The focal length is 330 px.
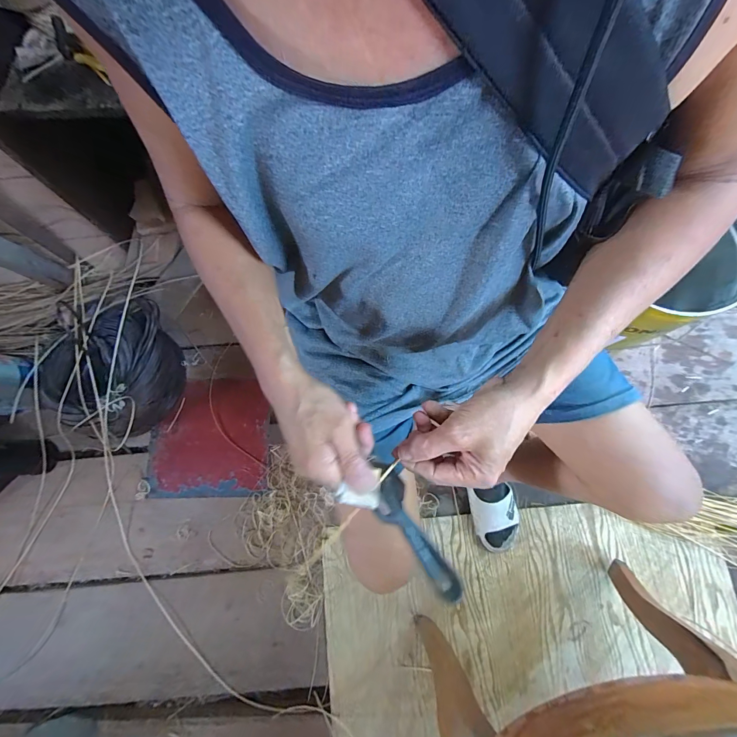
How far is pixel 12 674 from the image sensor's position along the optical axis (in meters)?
0.77

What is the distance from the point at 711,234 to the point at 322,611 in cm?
92.2

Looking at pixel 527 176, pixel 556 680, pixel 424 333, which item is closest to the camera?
pixel 527 176

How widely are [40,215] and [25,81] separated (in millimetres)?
478

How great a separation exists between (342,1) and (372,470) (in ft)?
0.95

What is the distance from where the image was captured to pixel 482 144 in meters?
0.19

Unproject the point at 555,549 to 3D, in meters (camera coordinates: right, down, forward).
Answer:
(0.444, 0.429, 0.790)

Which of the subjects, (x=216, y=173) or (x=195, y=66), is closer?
(x=195, y=66)

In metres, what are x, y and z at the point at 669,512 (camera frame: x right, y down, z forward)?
(0.340, 0.162, 0.376)

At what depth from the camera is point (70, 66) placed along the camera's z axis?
0.62 m

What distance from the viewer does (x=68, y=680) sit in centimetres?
76.4

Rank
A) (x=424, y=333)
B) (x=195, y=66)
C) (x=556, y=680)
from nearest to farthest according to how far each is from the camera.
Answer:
(x=195, y=66) → (x=424, y=333) → (x=556, y=680)

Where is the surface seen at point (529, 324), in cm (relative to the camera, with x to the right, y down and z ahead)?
(18.5, -5.1, 38.3)

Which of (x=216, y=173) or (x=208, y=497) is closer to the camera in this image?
(x=216, y=173)

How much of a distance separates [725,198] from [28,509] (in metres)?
1.37

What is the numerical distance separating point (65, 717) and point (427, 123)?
133.0cm

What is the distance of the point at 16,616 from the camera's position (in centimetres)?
79.2

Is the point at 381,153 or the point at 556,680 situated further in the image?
the point at 556,680

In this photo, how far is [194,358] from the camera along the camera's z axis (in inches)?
36.03

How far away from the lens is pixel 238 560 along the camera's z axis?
819 millimetres

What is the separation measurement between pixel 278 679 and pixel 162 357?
795 mm

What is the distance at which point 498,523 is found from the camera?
77.0 centimetres

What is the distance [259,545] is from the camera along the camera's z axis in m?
0.82
